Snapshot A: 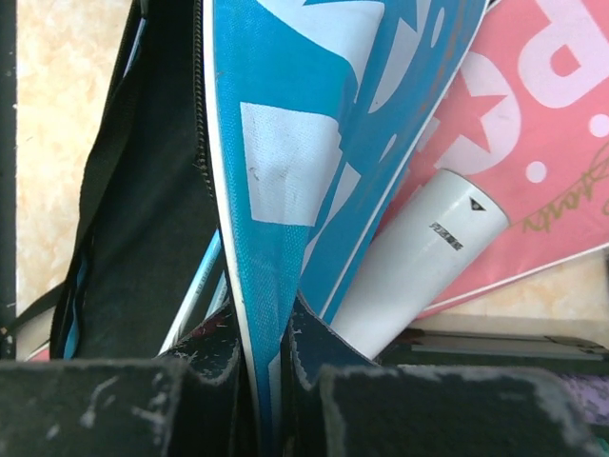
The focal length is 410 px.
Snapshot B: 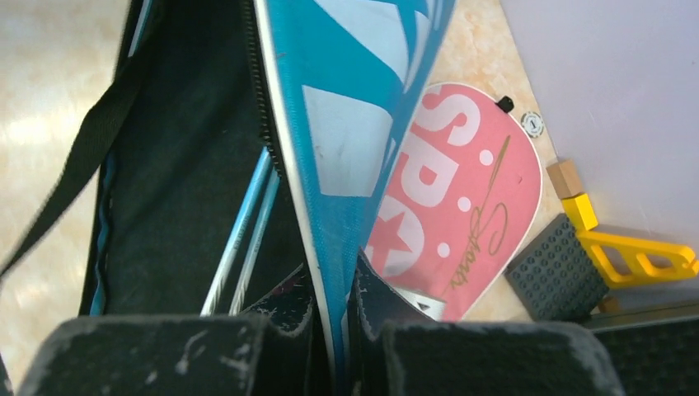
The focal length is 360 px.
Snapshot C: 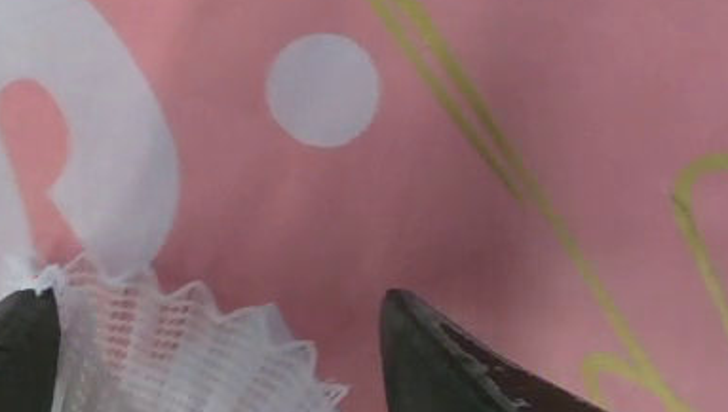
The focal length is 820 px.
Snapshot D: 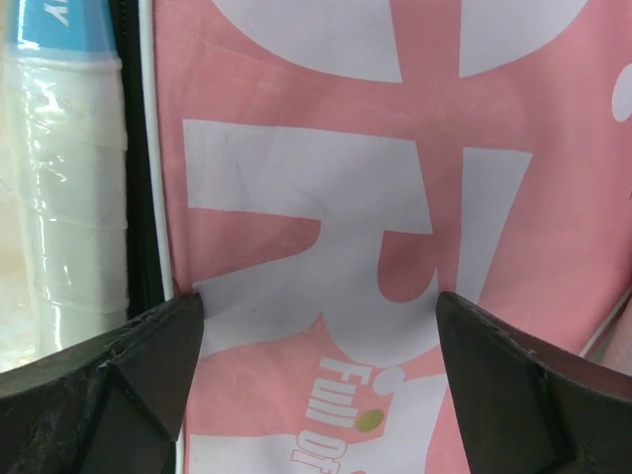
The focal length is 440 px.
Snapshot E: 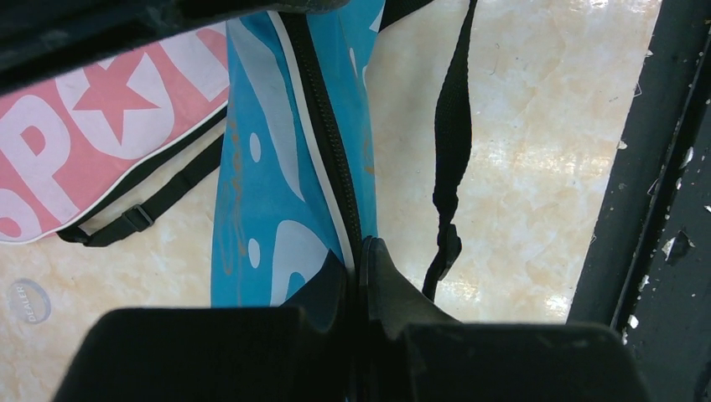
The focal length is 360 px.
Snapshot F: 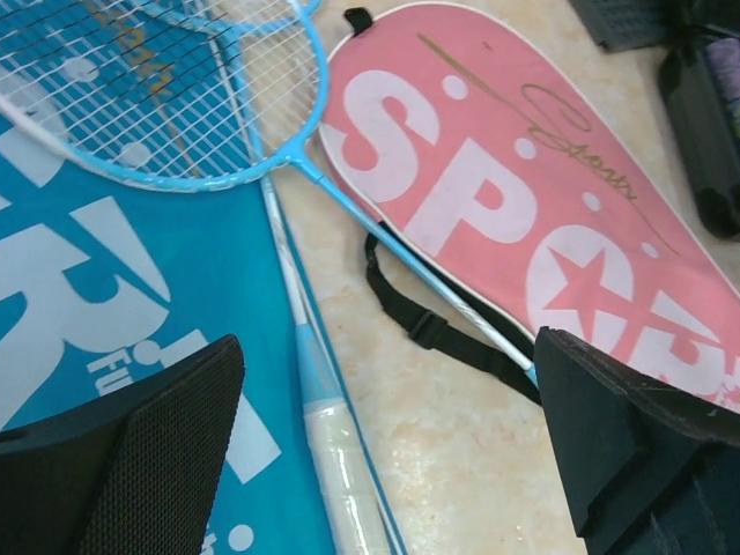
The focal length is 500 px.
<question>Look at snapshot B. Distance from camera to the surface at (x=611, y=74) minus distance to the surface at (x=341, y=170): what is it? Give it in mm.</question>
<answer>341</answer>
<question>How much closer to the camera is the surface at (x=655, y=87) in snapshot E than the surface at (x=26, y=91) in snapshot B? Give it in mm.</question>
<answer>112</answer>
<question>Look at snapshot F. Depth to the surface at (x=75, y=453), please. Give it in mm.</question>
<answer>71</answer>
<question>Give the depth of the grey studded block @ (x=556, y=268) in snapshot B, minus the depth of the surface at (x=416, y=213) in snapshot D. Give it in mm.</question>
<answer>355</answer>
